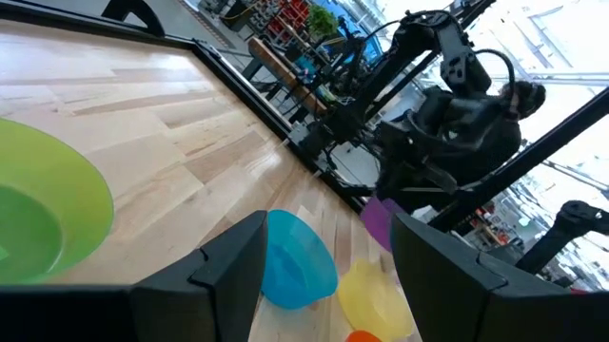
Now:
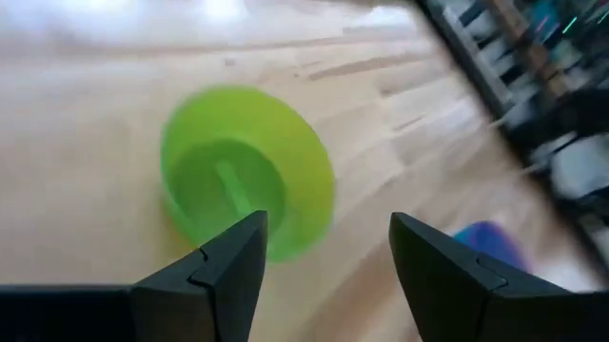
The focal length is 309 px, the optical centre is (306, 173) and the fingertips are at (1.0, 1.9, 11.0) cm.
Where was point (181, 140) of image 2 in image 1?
out of view
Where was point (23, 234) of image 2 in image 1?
out of view
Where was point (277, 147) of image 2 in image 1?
[39, 181]
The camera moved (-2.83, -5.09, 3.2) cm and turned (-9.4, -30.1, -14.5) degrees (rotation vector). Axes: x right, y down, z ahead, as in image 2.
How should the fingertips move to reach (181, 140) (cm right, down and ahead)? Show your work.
Same point in image 1: out of view, so can't triangulate
Estimated depth ≈ 20.4 cm
Right of the camera = (x − centre x) × depth / focal length = (181 − 306) × 20.4 / 309 = -8.3 cm
Down from the camera = (y − centre y) × depth / focal length = (140 − 173) × 20.4 / 309 = -2.2 cm
From the fingertips = (right, down, depth) − fingertips = (-8.3, -2.2, 20.4) − (1.0, 1.9, 11.0) = (-9.3, -4.1, 9.4) cm
Would the fingertips close on that exact spot? no
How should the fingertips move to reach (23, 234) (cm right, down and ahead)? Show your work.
Same point in image 1: out of view, so can't triangulate
Estimated depth ≈ 15.3 cm
Right of the camera ≈ -14.2 cm
Down from the camera ≈ 3.0 cm
From the fingertips = (right, down, depth) − fingertips = (-14.2, 3.0, 15.3) − (1.0, 1.9, 11.0) = (-15.2, 1.1, 4.3) cm
Would the fingertips close on that exact spot? no
